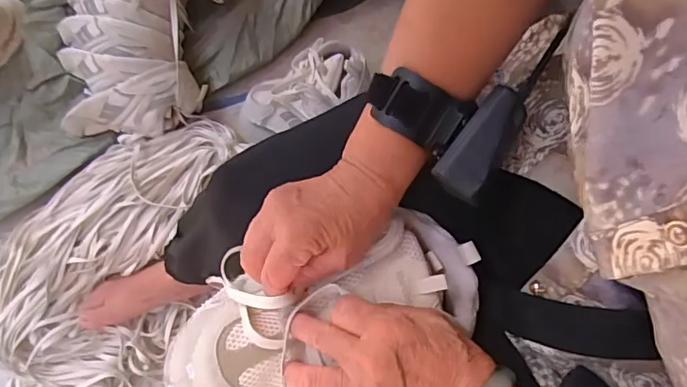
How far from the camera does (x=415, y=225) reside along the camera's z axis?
0.390 meters

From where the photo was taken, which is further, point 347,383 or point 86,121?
point 86,121

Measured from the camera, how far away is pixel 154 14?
77.9 centimetres

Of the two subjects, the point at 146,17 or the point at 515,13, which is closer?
the point at 515,13

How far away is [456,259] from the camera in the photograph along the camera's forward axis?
1.221 ft

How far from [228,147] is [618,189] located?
2.064 feet

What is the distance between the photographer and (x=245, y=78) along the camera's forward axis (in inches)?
34.00

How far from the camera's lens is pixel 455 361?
0.965 ft

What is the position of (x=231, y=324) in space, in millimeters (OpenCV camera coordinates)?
(-81, 95, 363)

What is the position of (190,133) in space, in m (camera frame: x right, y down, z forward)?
(-0.240, -0.095, 0.784)

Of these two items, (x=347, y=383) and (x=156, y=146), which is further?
(x=156, y=146)

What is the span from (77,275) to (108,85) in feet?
0.943

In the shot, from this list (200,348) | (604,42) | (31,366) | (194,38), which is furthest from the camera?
(194,38)

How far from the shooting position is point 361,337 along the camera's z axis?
30.1 centimetres

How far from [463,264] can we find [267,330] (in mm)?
150

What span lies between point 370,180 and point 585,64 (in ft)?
0.471

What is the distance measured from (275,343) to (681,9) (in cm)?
29.0

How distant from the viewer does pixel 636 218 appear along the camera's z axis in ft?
0.635

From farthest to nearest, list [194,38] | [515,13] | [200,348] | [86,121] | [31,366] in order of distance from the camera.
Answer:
[194,38]
[86,121]
[31,366]
[200,348]
[515,13]

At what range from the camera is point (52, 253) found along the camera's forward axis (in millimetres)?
726

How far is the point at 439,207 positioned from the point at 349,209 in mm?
104

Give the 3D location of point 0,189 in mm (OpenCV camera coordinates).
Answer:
(-551, -6, 802)

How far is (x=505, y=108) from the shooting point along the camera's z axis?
305 millimetres
